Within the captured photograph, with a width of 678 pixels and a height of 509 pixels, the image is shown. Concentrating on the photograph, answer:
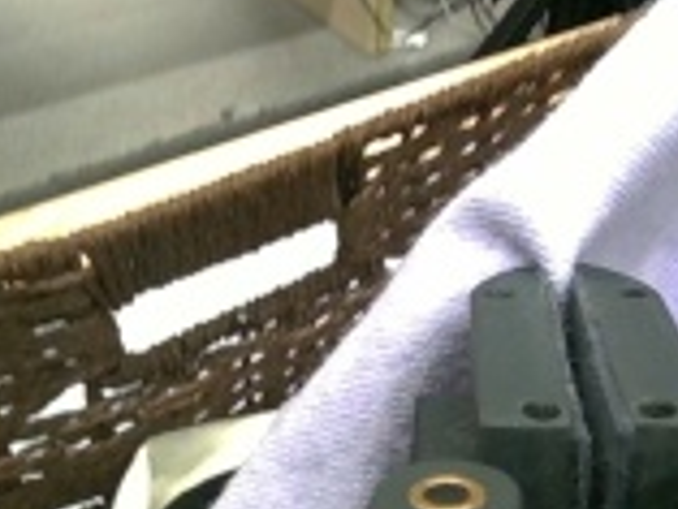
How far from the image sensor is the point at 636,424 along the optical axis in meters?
0.075

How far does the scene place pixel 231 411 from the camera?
1.040 feet

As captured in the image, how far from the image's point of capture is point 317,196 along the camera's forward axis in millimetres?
298

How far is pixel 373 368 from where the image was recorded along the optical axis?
0.117 m

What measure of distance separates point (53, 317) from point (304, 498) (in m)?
0.167

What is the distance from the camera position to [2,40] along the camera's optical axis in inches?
74.81

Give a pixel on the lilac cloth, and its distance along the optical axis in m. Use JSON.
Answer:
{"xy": [667, 183], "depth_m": 0.129}

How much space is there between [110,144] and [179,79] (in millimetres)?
228

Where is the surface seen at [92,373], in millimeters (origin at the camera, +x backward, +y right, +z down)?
(-284, -71, 35)

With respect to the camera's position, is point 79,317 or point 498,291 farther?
point 79,317

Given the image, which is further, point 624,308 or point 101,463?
point 101,463

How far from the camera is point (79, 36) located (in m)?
1.911

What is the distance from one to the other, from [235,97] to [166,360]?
4.884 ft

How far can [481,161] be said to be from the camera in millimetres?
331

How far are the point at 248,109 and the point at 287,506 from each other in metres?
1.622

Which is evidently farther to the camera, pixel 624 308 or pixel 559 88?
pixel 559 88

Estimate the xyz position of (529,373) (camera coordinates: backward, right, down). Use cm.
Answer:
(-8.4, 1.7, 1.1)

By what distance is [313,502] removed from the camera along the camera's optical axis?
0.393 ft
